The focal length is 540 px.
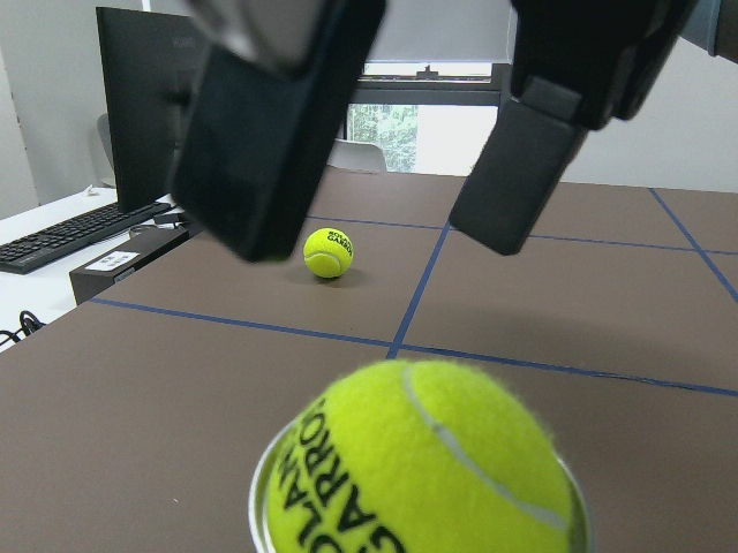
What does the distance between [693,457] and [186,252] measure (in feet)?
2.30

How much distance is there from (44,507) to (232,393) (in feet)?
0.56

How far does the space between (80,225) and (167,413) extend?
88.3cm

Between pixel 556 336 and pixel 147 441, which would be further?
pixel 556 336

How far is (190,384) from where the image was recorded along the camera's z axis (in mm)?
519

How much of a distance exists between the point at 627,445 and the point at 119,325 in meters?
0.54

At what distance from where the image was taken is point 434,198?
109.9cm

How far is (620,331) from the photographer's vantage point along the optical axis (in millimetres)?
613

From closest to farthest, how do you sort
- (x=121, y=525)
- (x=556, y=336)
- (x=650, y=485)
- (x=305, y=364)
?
(x=121, y=525) → (x=650, y=485) → (x=305, y=364) → (x=556, y=336)

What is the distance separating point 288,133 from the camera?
9.3 cm

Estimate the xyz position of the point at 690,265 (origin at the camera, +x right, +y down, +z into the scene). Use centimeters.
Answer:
(47.4, -2.0, 78.9)

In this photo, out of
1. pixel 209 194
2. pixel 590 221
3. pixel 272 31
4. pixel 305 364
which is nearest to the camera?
pixel 272 31

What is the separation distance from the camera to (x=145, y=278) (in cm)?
74.4

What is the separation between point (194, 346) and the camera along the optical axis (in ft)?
1.91

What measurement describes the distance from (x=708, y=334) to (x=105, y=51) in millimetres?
898

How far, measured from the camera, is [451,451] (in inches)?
4.07

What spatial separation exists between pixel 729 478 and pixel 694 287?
0.38 meters

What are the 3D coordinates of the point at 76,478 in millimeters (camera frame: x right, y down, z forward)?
(-223, 153, 407)

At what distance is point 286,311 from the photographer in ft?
2.15

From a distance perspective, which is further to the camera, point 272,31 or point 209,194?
point 209,194

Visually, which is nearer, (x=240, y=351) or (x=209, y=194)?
(x=209, y=194)

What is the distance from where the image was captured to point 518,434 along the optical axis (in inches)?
4.30

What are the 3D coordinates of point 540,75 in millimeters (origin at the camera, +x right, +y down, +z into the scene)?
(49, -59, 154)
